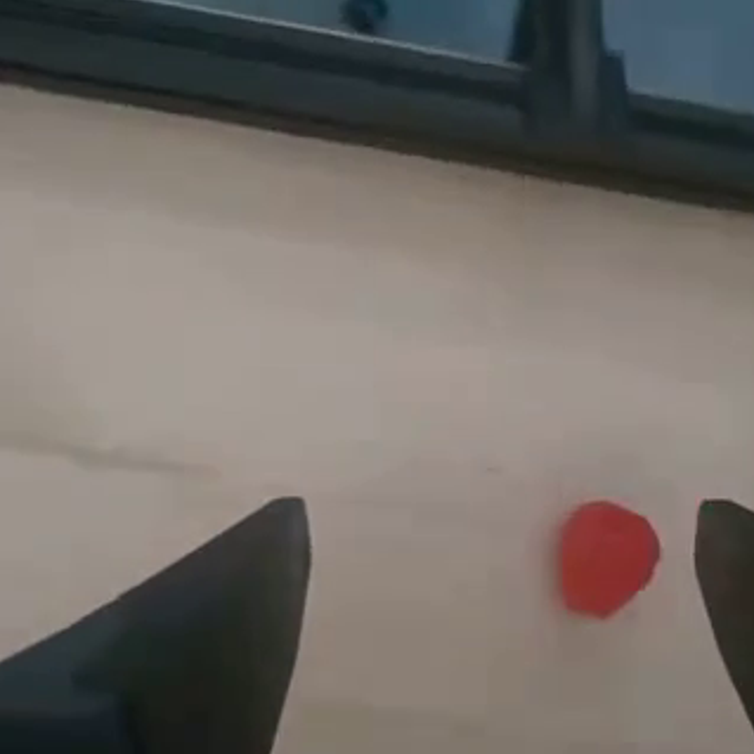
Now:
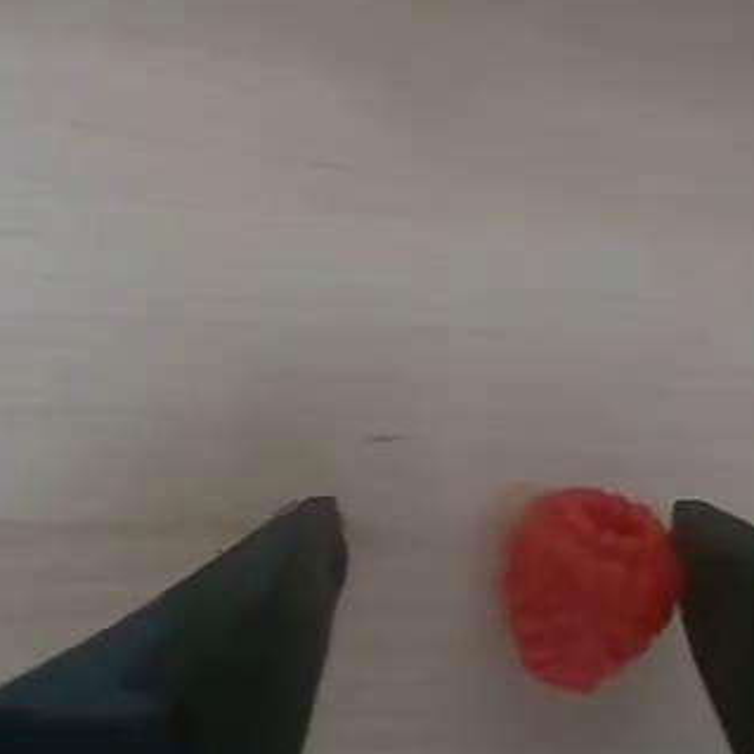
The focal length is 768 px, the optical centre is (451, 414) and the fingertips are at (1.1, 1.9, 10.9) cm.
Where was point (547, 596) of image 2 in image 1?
[580, 561]
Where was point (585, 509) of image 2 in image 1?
[606, 513]
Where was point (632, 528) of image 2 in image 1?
[633, 525]
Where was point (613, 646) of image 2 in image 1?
[622, 592]
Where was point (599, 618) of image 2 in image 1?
[613, 575]
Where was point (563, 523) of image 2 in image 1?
[593, 519]
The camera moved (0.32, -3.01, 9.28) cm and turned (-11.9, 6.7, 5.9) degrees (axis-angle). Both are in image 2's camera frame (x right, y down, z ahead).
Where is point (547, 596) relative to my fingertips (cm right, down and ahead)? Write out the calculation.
In image 1: (580, 561)
Lens distortion: small
Corrected for the turn = (580, 561) rotated by (11.9, -6.7, -5.9) degrees = (493, 390)
Disparity in y = 390 − 596 = -206 px
Pixels from centre = 390 − 414 = -24 px
Depth = (focal length × move down − pixels from centre × move ahead) / disparity = (768 × (-3.01) − (-24) × 9.28) / (-206) = (-2311.68 − (-222.72)) / (-206) = -2088.96 / (-206) = 10.1 cm
Right of the camera = (x − centre x) × depth / focal length = (547 − 451) × 10.1 / 768 = 1.3 cm
Down from the camera = (y − centre y) × depth / focal length = (596 − 414) × 10.1 / 768 = 2.4 cm
From the fingertips = (right, down, depth) − fingertips = (1.3, 2.4, 10.1) − (1.1, 1.9, 10.9) = (0.2, 0.5, -0.8) cm
Between the fingers? yes
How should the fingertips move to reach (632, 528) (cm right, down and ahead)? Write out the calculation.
In image 1: (633, 525)
Lens distortion: small
Corrected for the turn = (633, 525) rotated by (11.9, -6.7, -5.9) degrees = (541, 350)
Disparity in y = 350 − 528 = -178 px
Pixels from centre = 350 − 414 = -64 px
Depth = (focal length × move down − pixels from centre × move ahead) / disparity = (768 × (-3.01) − (-64) × 9.28) / (-178) = (-2311.68 − (-593.92)) / (-178) = -1717.76 / (-178) = 9.7 cm
Right of the camera = (x − centre x) × depth / focal length = (632 − 451) × 9.7 / 768 = 2.3 cm
Down from the camera = (y − centre y) × depth / focal length = (528 − 414) × 9.7 / 768 = 1.4 cm
From the fingertips = (right, down, depth) − fingertips = (2.3, 1.4, 9.7) − (1.1, 1.9, 10.9) = (1.2, -0.5, -1.2) cm
Between the fingers? yes
